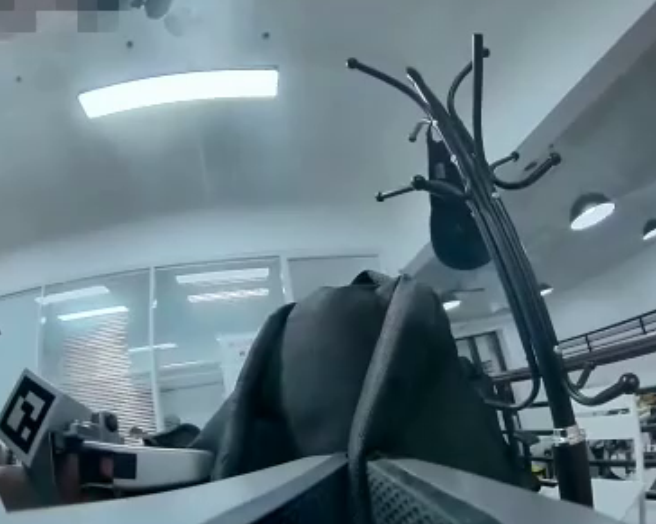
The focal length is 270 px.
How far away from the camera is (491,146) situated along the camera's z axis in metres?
1.593

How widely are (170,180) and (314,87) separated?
1461 mm

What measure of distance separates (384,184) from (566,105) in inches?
74.14

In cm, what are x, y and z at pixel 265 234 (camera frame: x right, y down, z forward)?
(-55.0, -24.6, 245.4)

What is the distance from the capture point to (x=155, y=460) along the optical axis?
143mm

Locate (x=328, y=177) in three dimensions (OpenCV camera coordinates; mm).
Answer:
(2, -830, 2703)

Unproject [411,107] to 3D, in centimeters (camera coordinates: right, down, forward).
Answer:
(69.1, -138.1, 225.4)

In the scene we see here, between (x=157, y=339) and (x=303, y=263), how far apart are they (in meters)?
1.371

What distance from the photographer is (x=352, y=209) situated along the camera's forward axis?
276.2 centimetres

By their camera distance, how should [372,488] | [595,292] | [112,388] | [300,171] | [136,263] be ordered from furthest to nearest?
1. [595,292]
2. [300,171]
3. [136,263]
4. [112,388]
5. [372,488]

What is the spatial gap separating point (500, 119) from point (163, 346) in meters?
2.852

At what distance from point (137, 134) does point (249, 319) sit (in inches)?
72.08

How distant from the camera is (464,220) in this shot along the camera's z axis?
20.35 inches

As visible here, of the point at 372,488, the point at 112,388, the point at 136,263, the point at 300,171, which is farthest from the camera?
the point at 300,171

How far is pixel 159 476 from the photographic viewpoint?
0.138 meters

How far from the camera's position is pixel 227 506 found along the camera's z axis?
0.182ft

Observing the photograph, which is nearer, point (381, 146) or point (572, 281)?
point (381, 146)

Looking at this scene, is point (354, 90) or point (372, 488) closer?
point (372, 488)

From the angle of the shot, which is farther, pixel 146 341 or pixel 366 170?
pixel 366 170

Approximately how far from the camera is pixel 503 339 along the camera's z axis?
5.371 metres

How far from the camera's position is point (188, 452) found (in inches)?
6.16

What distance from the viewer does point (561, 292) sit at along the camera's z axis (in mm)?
4947

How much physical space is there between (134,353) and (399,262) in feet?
8.046
